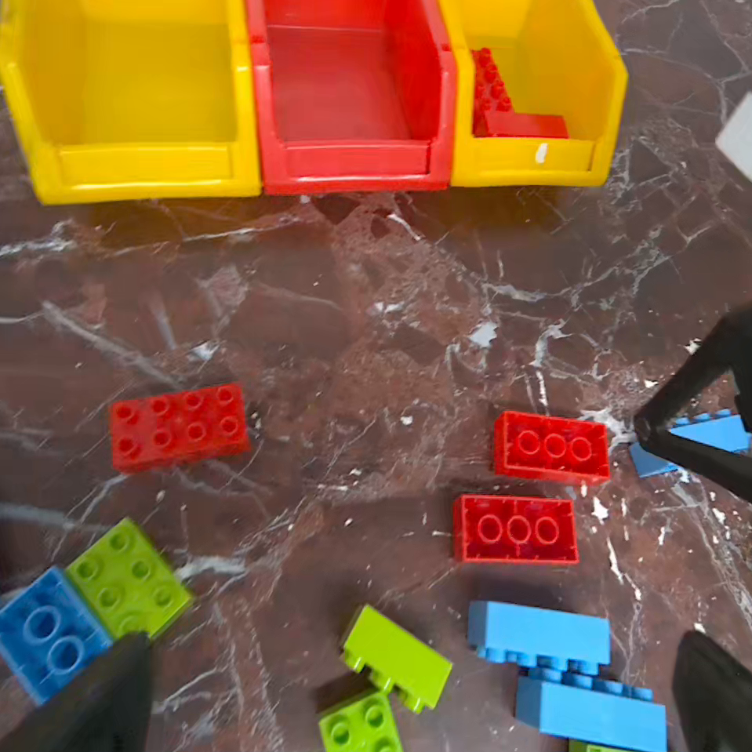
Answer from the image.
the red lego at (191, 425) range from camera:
268mm
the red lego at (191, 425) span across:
34mm
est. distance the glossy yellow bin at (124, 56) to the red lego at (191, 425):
269mm
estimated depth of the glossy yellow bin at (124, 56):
371mm
